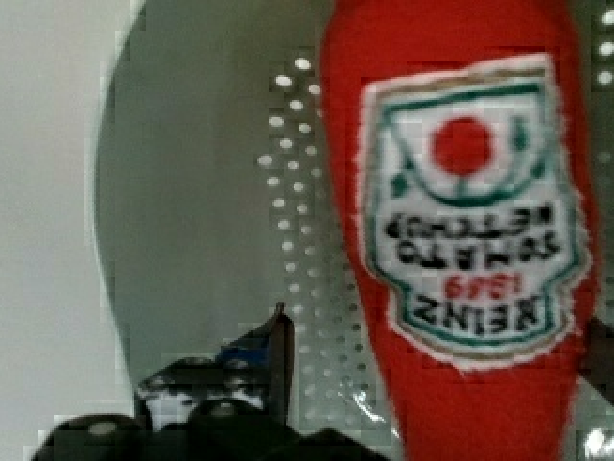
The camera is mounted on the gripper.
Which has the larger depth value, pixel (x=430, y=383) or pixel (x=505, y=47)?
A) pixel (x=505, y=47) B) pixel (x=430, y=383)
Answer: B
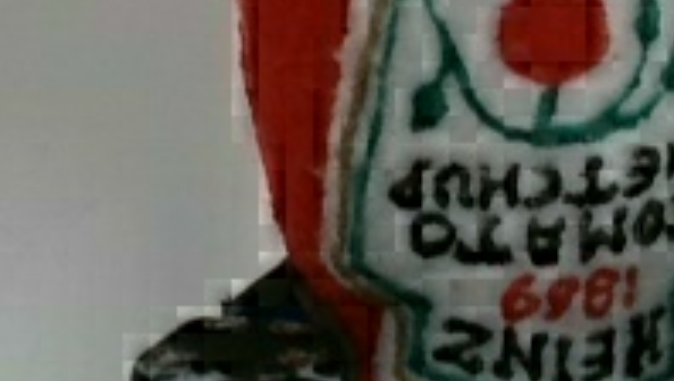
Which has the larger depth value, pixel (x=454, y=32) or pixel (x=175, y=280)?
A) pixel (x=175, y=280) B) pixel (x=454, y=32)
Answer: A
